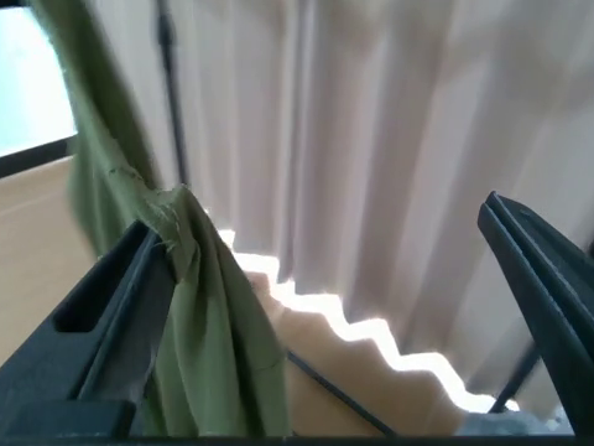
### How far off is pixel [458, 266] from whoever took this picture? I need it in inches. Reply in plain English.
The camera is separated from pixel [458, 266] by 34 inches.

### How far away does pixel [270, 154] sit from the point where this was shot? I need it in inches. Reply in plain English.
Measured from the camera, pixel [270, 154] is 40 inches away.

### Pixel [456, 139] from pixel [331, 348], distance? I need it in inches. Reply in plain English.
Straight-line distance, pixel [456, 139] to pixel [331, 348]: 25 inches.

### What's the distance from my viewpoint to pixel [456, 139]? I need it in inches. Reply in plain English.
From where the picture was taken, pixel [456, 139] is about 29 inches away.

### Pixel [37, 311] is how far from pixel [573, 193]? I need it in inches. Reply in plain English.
distance from pixel [573, 193] to pixel [37, 311] is roughly 54 inches

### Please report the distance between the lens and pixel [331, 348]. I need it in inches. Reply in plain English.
The distance from the camera to pixel [331, 348] is 42 inches.

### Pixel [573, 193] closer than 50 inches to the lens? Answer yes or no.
yes

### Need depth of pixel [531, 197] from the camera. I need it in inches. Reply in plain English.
The distance from the camera to pixel [531, 197] comes out to 27 inches.

